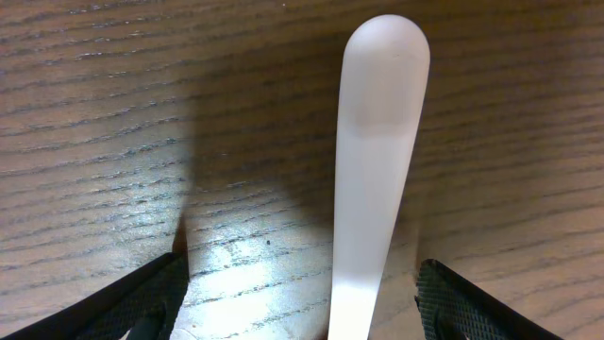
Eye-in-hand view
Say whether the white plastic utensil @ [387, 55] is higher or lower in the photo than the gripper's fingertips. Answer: higher
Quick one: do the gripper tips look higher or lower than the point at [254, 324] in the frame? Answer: higher
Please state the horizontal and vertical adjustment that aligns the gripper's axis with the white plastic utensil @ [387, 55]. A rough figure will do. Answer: right 0.02 meters, then up 0.07 meters
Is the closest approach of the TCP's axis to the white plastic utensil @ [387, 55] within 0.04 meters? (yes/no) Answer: no
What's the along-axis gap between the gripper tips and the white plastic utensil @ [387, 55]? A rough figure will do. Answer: about 0.01 meters
